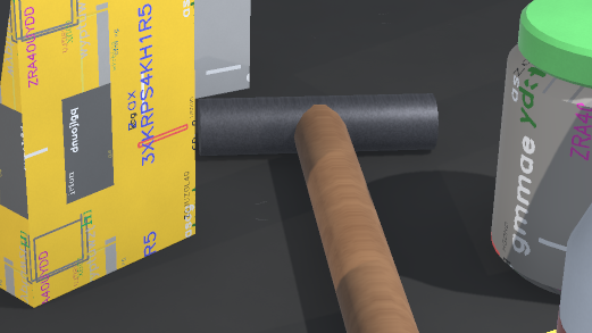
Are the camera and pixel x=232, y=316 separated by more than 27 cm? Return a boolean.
True
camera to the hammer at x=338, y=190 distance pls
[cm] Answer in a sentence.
The hammer at x=338, y=190 is at a depth of 60.9 cm.
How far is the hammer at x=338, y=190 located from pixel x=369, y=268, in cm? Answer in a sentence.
Taking depth into account, the hammer at x=338, y=190 and pixel x=369, y=268 are 6.5 cm apart.
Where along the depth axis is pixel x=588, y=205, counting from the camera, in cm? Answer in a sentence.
From the look of it, pixel x=588, y=205 is 55.9 cm from the camera.
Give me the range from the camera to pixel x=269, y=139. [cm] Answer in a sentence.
Seen from the camera, pixel x=269, y=139 lies at a depth of 68.2 cm.
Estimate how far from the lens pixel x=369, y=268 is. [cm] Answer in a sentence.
From the viewpoint of this photo, pixel x=369, y=268 is 55.1 cm away.
